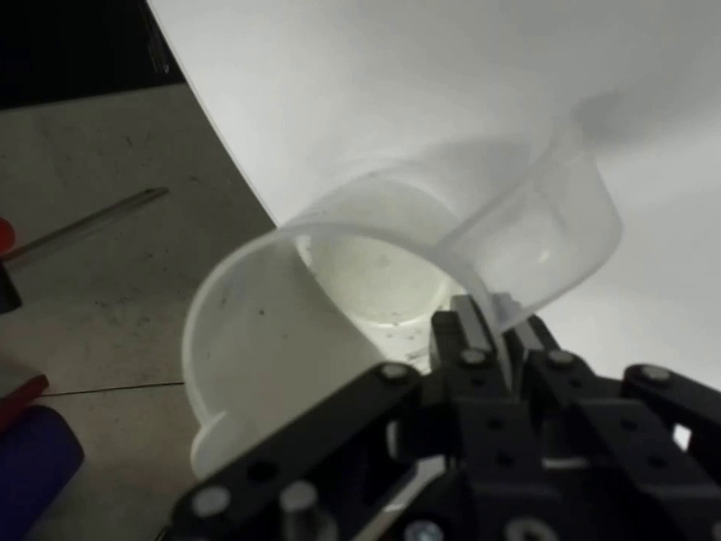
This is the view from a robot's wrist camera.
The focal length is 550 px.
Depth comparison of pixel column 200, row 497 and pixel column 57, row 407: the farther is pixel column 57, row 407.
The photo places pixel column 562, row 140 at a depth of 18.8 cm.
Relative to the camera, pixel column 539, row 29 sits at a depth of 17.6 cm.
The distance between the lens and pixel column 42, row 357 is 131.0 cm.
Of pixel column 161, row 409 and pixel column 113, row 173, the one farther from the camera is pixel column 161, row 409.
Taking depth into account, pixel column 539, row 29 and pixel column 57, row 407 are 149.9 cm apart.
